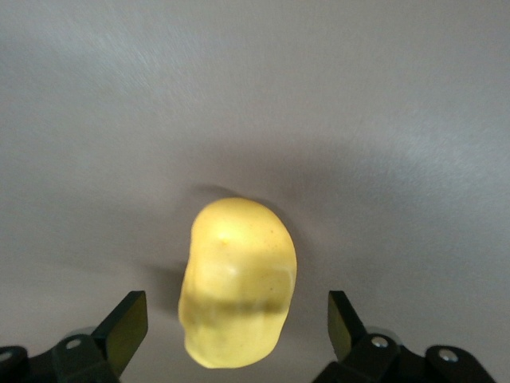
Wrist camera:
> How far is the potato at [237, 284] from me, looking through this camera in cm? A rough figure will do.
Around 14 centimeters.
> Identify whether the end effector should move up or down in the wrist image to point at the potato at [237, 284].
Should be up.
